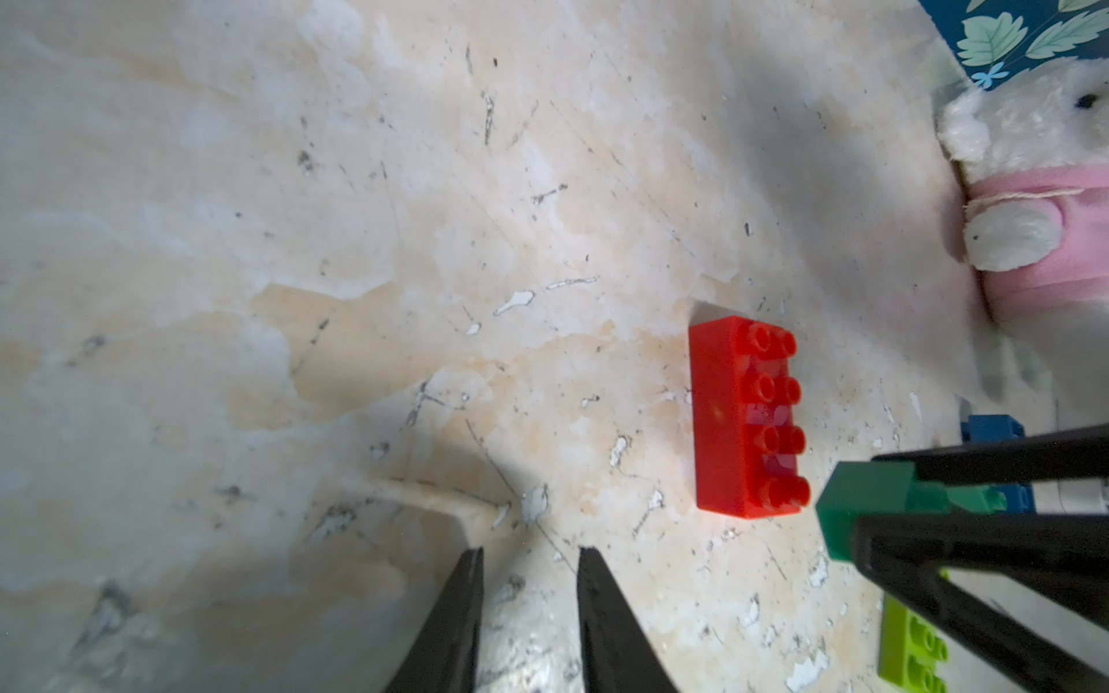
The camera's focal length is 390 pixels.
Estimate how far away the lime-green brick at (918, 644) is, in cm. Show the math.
Real span ≈ 3.0 cm
Endpoints: (881, 642), (946, 647)
Span in pixels = √((946 - 881)² + (647 - 642)²) = 65 px
Depth = focal length · real span / span in pixels = 390 · 3.0 / 65 = 18.0 cm
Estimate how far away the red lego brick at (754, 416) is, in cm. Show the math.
Real span ≈ 3.3 cm
Endpoints: (694, 419), (792, 415)
Span in pixels = √((792 - 694)² + (419 - 415)²) = 98 px
Depth = focal length · real span / span in pixels = 390 · 3.3 / 98 = 13.1 cm
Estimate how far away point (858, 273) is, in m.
0.233
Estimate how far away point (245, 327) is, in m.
0.084
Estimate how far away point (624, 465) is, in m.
0.127
